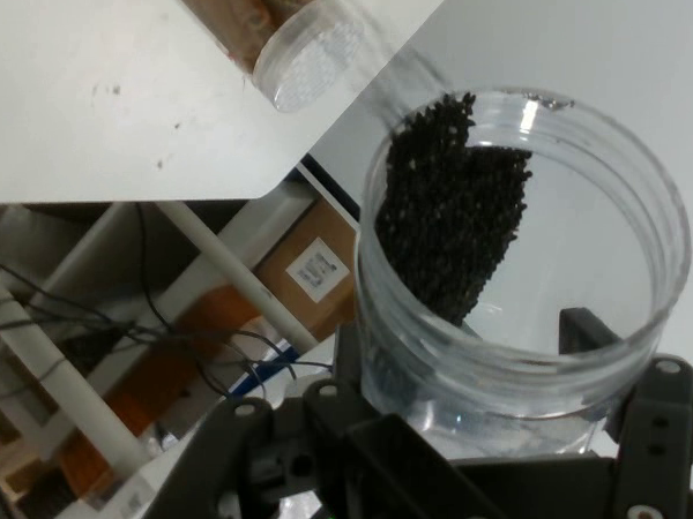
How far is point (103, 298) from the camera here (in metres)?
1.524

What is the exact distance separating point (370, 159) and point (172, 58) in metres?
0.495

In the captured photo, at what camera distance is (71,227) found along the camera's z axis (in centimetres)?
160.7

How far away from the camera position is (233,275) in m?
1.211

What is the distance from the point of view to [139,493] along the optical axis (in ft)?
2.396

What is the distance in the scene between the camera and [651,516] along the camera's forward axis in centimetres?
9.4

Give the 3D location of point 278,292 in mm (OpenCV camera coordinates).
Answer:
(-141, 69, 1455)

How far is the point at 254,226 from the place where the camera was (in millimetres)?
1283

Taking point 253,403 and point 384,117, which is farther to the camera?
point 384,117

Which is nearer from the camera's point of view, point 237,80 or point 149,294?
point 237,80

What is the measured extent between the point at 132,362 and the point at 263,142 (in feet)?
2.512

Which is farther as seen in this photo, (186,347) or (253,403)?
(186,347)

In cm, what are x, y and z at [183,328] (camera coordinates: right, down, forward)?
(-31.3, 13.2, 134.3)

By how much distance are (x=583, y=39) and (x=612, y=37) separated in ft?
0.101

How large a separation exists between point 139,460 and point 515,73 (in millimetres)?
616

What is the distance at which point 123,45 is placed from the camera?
44.5 centimetres

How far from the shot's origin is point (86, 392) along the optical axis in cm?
79.7

